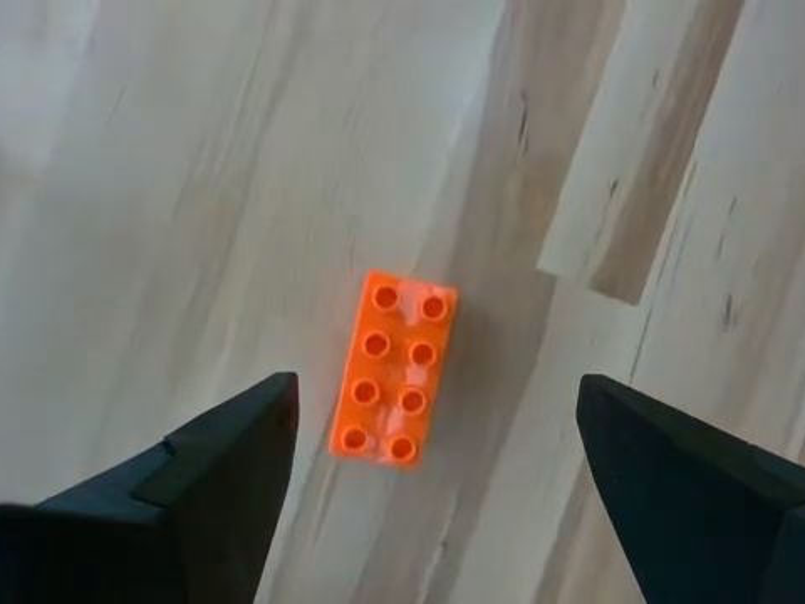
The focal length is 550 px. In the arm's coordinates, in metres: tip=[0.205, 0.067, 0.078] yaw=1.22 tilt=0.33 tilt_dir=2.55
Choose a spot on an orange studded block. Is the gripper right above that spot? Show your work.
Orange studded block: pixel (394, 369)
Going straight down, the gripper lands at: (413, 358)
Offset right in the picture: about -0.006 m
Offset up in the picture: about -0.004 m
Picture right, in the arm's axes = (cos(yaw), sin(yaw)) = (cos(1.22), sin(1.22)) = (0.344, 0.939)
Picture up, in the arm's axes = (-sin(yaw), cos(yaw)) = (-0.939, 0.344)
Move = offset right * picture right + offset up * picture up = -0.006 * (0.344, 0.939) + (-0.004) * (-0.939, 0.344) = (0.002, -0.007) m
Target = tip + move = (0.205, 0.067) + (0.002, -0.007) = (0.207, 0.060) m
Length of the move = sqrt(0.002^2 + (-0.007)^2) = 0.007 m
Lined up (within 0.02 m)? 0.007 < 0.02, so yes
